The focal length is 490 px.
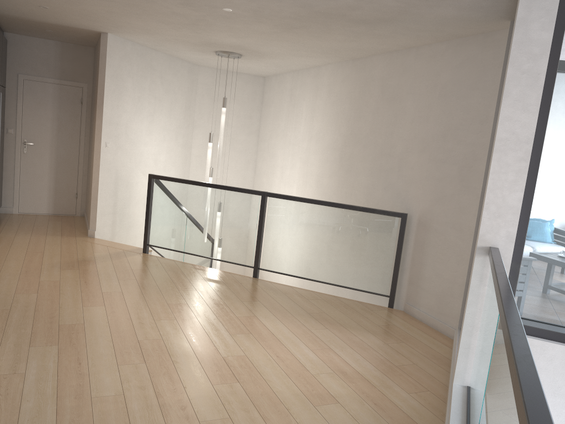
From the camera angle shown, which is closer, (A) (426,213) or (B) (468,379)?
(B) (468,379)

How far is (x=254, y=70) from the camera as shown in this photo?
8182 millimetres

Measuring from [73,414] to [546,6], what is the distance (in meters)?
3.41

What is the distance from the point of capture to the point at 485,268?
2946 millimetres

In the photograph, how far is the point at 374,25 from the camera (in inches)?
173

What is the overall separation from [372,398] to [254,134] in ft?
21.3

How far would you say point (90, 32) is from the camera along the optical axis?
639cm

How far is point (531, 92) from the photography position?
2774 millimetres

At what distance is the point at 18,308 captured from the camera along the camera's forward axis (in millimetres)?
3980

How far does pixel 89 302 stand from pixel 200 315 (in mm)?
981

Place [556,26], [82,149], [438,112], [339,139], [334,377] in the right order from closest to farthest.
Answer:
1. [556,26]
2. [334,377]
3. [438,112]
4. [339,139]
5. [82,149]

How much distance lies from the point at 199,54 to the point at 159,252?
2978mm

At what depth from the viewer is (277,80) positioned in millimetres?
8346

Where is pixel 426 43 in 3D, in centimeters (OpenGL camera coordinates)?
(143, 168, -488)

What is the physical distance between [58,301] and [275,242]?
7.57 feet

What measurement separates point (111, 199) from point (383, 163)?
12.4 feet

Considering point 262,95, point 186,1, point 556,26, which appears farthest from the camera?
point 262,95

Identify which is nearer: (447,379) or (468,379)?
(468,379)

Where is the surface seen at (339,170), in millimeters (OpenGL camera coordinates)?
(736, 542, -6369)

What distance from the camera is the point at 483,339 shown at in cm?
253

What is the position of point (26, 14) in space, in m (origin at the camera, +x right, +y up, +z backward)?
(-3.00, 2.31, -5.72)

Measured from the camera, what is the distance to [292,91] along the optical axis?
25.5ft

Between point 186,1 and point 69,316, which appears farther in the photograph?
point 186,1
